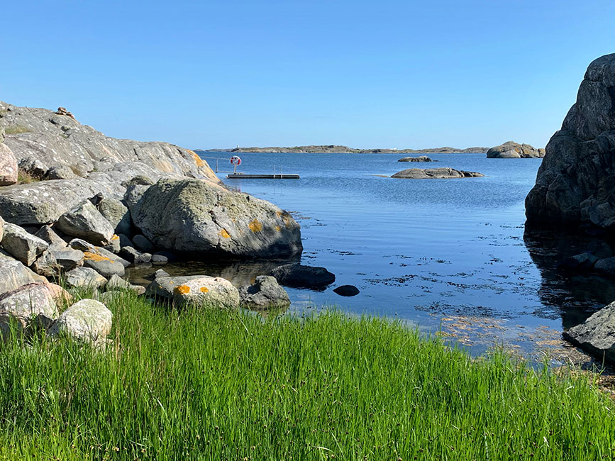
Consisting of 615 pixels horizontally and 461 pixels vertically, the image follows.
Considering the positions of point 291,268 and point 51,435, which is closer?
point 51,435

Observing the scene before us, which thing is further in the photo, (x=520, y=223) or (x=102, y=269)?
(x=520, y=223)

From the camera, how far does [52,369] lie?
22.6 ft

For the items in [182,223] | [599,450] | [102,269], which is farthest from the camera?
[182,223]

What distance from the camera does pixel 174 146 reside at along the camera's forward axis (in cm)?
3882

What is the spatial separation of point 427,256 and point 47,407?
1872 cm

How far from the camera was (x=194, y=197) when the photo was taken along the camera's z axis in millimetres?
20958

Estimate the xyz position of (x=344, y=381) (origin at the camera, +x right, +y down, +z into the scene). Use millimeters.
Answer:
(437, 1776, 6839)

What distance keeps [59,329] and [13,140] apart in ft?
57.0

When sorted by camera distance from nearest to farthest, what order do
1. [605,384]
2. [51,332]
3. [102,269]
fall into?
[51,332]
[605,384]
[102,269]

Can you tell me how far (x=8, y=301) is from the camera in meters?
8.57

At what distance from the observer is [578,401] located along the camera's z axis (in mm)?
6386

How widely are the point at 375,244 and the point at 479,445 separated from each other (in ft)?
69.2

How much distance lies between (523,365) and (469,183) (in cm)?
7419

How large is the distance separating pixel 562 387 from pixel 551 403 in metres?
0.48

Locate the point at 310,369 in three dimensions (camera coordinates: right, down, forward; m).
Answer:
(0.04, 1.71, 7.15)

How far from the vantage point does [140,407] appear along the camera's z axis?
6.00 meters

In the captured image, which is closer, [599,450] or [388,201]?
[599,450]

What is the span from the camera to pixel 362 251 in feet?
79.7

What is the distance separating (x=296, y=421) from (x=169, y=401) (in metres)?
1.36

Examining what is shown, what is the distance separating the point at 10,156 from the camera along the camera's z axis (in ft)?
63.4

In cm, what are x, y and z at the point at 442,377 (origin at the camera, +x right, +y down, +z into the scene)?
(177, 193, 756)

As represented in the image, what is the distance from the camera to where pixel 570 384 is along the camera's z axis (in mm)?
7191
